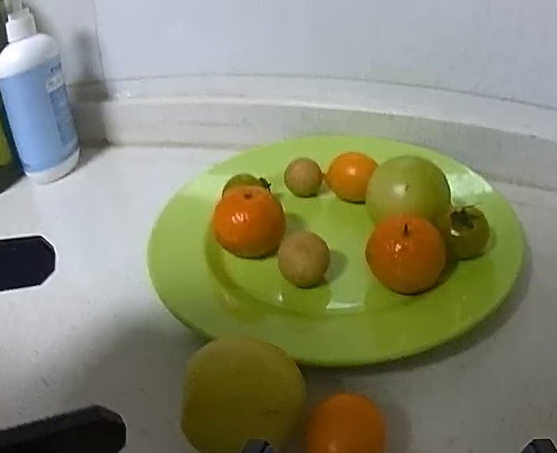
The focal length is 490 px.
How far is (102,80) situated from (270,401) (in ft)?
1.29

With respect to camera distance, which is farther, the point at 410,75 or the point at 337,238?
the point at 410,75

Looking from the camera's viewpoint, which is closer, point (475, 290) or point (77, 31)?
point (475, 290)

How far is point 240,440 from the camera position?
0.520ft

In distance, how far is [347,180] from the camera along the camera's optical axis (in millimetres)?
308

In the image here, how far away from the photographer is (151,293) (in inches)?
10.88

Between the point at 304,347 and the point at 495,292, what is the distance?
0.318 feet

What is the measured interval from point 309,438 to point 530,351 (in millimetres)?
123

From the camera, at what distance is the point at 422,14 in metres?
0.31

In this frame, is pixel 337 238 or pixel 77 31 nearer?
pixel 337 238

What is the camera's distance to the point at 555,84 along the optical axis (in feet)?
0.99

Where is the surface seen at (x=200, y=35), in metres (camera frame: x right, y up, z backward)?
(-0.072, 0.161, -0.388)

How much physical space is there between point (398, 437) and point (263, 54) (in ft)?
1.00

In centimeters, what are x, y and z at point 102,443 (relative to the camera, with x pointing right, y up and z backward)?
(-4.6, -5.0, -10.6)

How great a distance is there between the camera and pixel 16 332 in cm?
26.4

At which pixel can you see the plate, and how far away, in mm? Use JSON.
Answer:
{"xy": [344, 343], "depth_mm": 208}

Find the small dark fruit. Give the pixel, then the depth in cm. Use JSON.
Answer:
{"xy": [243, 182], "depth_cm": 30.6}

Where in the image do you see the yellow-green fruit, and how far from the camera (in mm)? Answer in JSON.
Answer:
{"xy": [242, 398], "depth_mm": 161}

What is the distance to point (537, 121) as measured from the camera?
0.32 meters

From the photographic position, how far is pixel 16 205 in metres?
0.40
